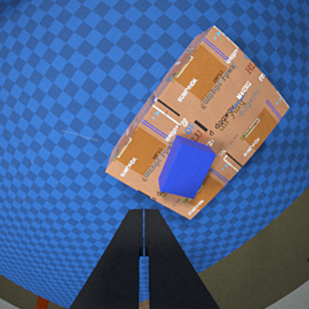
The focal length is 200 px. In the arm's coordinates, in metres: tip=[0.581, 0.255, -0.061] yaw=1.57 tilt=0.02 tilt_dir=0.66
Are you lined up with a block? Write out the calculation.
Block: at (185, 167)
Where the gripper would land: (143, 189)
Offset right in the picture ~ 0.025 m
Offset up in the picture ~ 0.026 m
Picture right, in the arm's axes = (cos(yaw), sin(yaw)) = (cos(1.57), sin(1.57)) = (0.001, 1.000)
Picture up, in the arm's axes = (-sin(yaw), cos(yaw)) = (-1.000, 0.001)
Move = offset right * picture right + offset up * picture up = 0.025 * (0.001, 1.000) + 0.026 * (-1.000, 0.001) = (-0.026, 0.025) m
Goal = tip + move = (0.581, 0.255) + (-0.026, 0.025) = (0.555, 0.280) m
Distance to move = sqrt((-0.026)**2 + 0.025**2) = 0.036 m
Lined up (within 0.02 m)? 0.036 >= 0.02, so no
